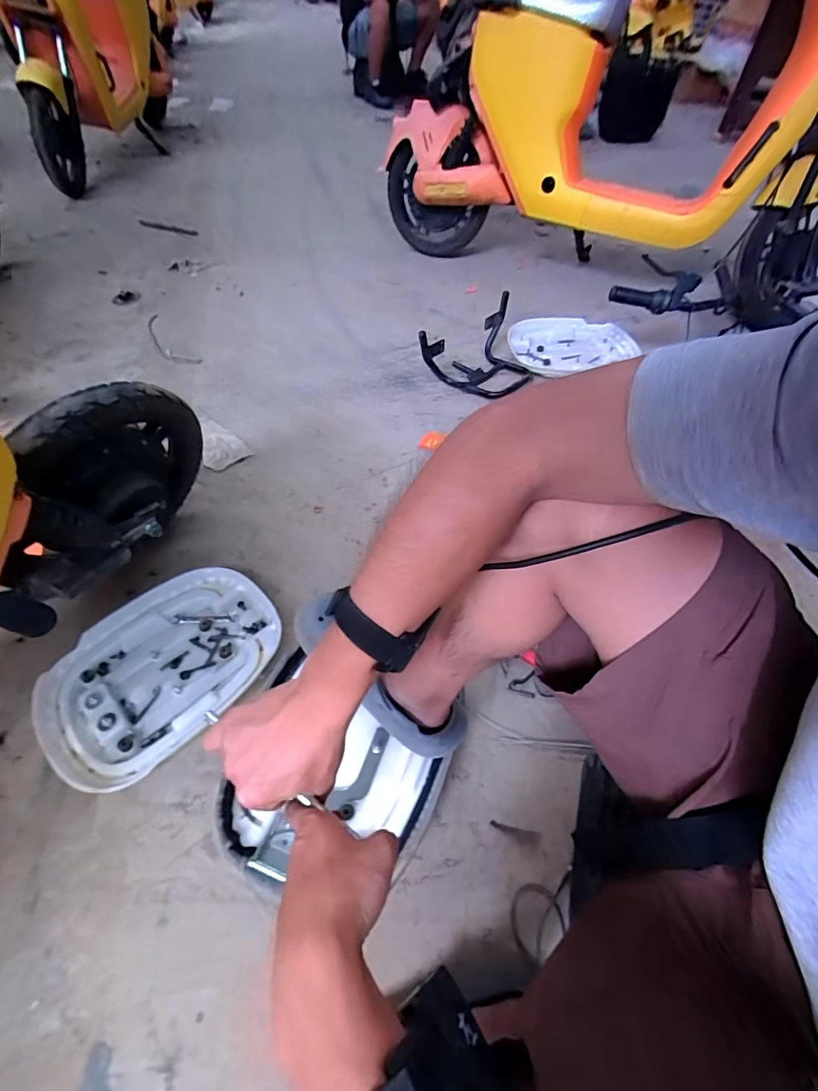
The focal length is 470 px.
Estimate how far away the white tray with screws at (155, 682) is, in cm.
75.0
